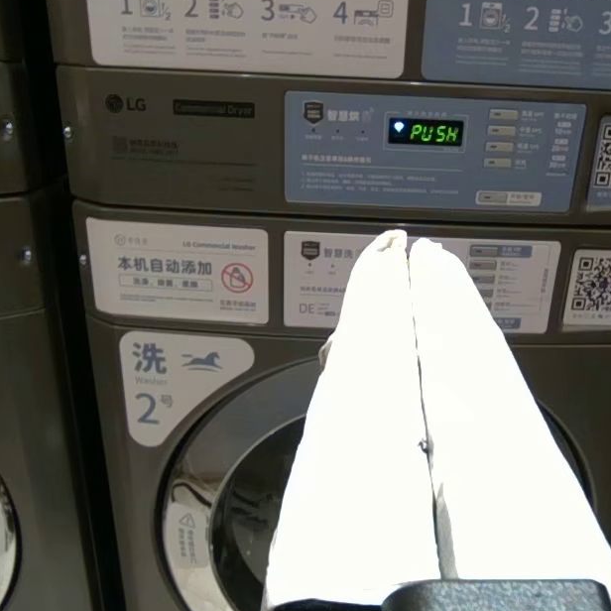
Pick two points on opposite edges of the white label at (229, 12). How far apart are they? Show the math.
True span ≈ 28.0 cm
Endpoints: (87, 6), (405, 20)
Span in the image = √((405 − 87)² + (20 − 6)²) = 318 px
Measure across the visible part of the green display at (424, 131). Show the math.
True span ≈ 7.0 cm
Endpoints: (387, 130), (462, 133)
Span in the image = √((462 − 387)² + (133 − 130)²) = 75 px
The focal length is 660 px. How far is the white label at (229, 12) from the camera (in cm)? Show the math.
Distance = focal length × true span / span in the image = 660 × 28.0 / 318 = 58.1 cm
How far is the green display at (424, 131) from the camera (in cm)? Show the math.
Distance = focal length × true span / span in the image = 660 × 7.0 / 75 = 61.6 cm
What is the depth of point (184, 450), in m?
0.772
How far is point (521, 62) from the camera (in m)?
0.590
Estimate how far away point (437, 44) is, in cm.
58.2
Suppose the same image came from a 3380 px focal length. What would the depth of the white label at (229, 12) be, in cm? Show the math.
Distance = focal length × true span / span in the image = 3380 × 28.0 / 318 = 297.6 cm
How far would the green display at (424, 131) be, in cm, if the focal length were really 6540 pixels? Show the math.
Distance = focal length × true span / span in the image = 6540 × 7.0 / 75 = 610.4 cm
